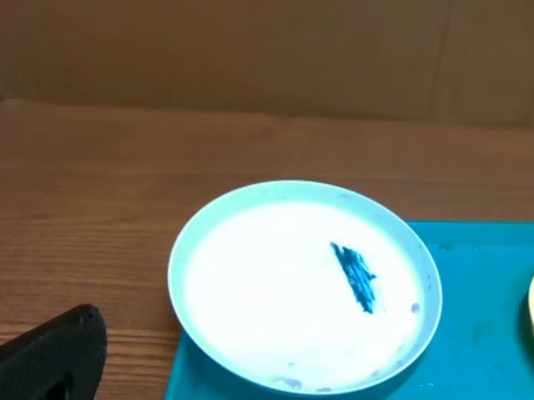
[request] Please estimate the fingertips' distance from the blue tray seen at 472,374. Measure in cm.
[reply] 22 centimetres.
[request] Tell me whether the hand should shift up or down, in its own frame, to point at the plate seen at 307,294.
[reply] Shift down.
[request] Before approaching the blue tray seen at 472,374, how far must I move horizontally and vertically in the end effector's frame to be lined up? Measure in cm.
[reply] Shift 9 centimetres right and 16 centimetres down.
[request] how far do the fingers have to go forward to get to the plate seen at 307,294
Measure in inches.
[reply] 7 inches.
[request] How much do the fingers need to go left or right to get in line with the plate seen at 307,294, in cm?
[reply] 1 centimetre to the left.
